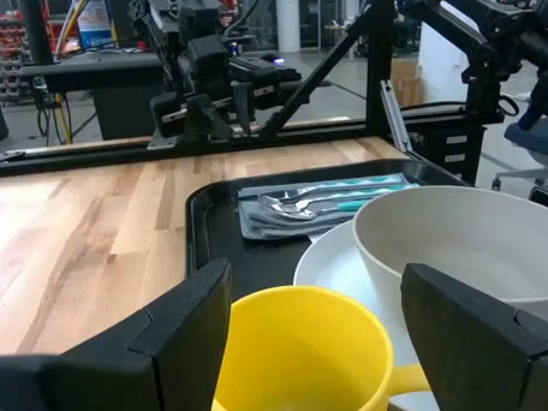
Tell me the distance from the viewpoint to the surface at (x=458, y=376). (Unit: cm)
7.6
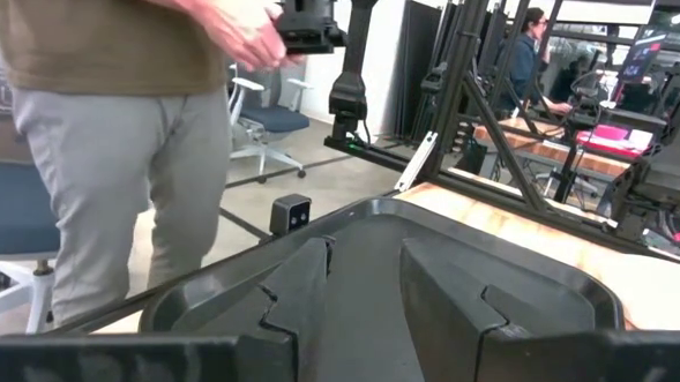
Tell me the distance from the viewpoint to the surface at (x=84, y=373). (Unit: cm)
3.4
